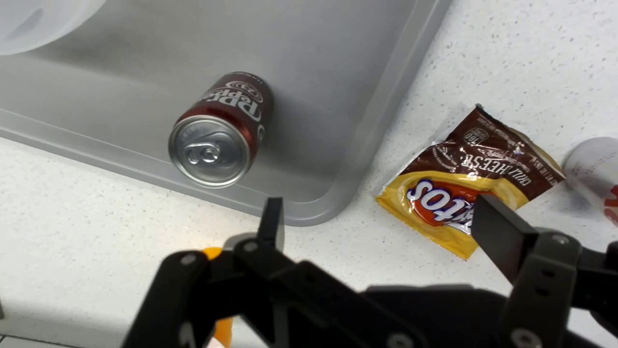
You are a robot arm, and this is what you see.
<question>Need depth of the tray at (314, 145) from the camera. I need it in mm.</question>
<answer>342 millimetres</answer>
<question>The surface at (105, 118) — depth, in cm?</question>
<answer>33.8 centimetres</answer>
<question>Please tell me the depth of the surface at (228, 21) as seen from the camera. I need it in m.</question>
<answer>0.290 metres</answer>
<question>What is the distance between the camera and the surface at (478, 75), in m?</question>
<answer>0.304 metres</answer>
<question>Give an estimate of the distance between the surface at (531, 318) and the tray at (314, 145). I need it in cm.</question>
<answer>27.8 centimetres</answer>
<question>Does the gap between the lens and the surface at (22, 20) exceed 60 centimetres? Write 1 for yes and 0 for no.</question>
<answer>0</answer>
